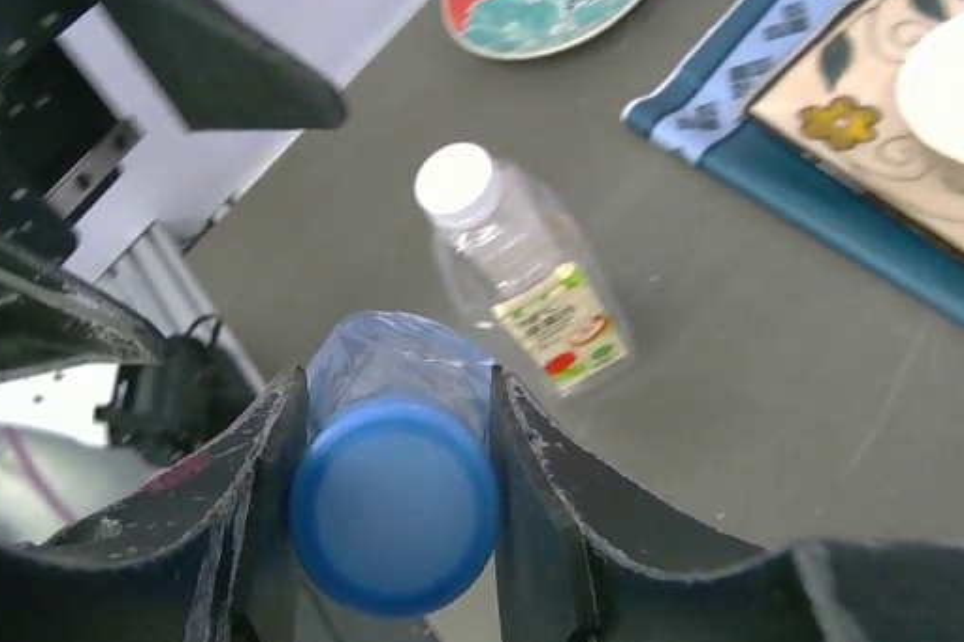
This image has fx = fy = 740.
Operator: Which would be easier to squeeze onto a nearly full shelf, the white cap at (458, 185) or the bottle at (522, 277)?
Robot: the white cap
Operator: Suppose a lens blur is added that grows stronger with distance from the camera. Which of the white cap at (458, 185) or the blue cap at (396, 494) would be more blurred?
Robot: the white cap
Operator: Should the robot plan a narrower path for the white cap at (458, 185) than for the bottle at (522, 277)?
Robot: yes
